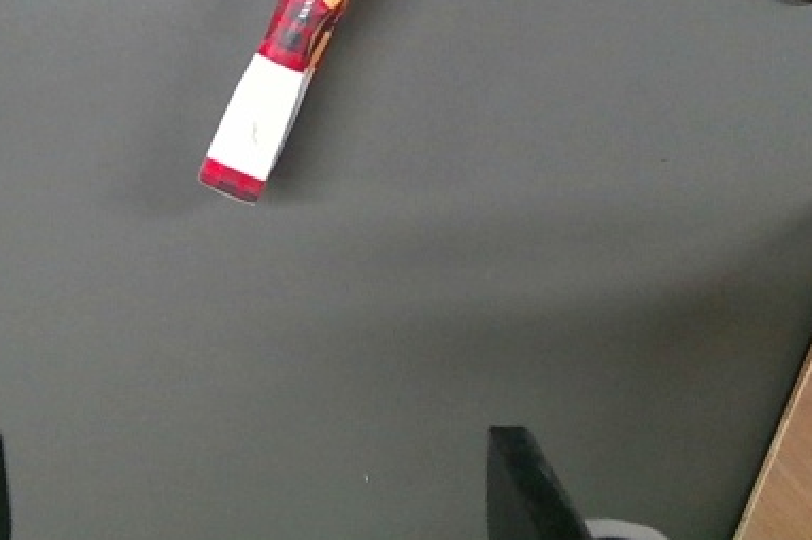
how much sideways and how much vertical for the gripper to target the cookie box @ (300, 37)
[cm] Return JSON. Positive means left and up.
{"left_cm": -1.4, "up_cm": 7.6}

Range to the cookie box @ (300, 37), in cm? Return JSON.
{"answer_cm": 51.7}

